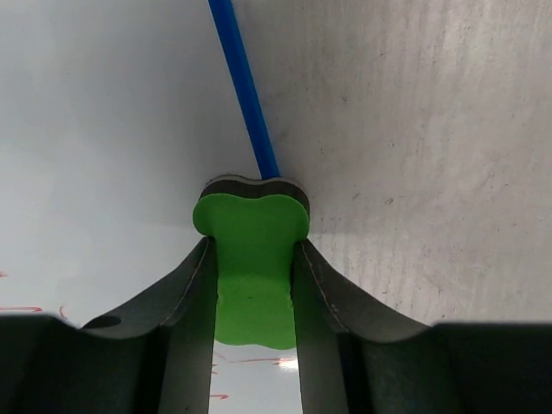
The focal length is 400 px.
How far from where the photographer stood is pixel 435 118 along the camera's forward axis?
0.430 feet

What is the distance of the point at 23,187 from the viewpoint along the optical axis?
162 mm

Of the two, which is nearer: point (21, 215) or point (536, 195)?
point (536, 195)

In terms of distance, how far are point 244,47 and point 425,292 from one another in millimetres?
120

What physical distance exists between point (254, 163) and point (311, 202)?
26 mm

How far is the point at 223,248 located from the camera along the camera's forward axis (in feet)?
0.476

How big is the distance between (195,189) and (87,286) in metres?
0.082

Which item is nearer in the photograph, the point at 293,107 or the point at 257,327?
the point at 293,107

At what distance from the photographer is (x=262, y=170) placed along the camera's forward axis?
147mm

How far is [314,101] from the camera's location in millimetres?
132

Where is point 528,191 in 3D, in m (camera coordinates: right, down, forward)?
(0.087, -0.005, 0.140)

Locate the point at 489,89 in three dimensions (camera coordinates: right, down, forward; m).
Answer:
(0.066, -0.037, 0.125)

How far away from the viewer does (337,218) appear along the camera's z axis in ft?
0.505

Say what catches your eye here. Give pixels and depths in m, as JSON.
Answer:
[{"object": "eraser", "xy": [253, 247], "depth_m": 0.144}]

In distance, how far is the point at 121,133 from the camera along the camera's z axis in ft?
0.477

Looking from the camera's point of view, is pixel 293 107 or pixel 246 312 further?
pixel 246 312

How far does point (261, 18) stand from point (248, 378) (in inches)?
6.71

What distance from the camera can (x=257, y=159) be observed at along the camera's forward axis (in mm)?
145
